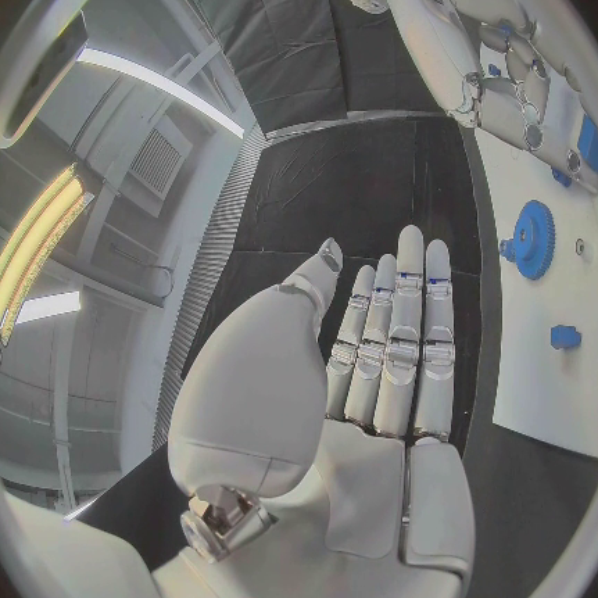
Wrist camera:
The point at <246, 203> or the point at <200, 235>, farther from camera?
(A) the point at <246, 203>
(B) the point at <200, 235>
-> B
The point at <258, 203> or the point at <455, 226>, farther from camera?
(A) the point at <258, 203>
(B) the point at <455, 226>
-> A
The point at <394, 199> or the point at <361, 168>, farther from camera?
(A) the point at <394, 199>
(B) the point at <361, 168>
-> B
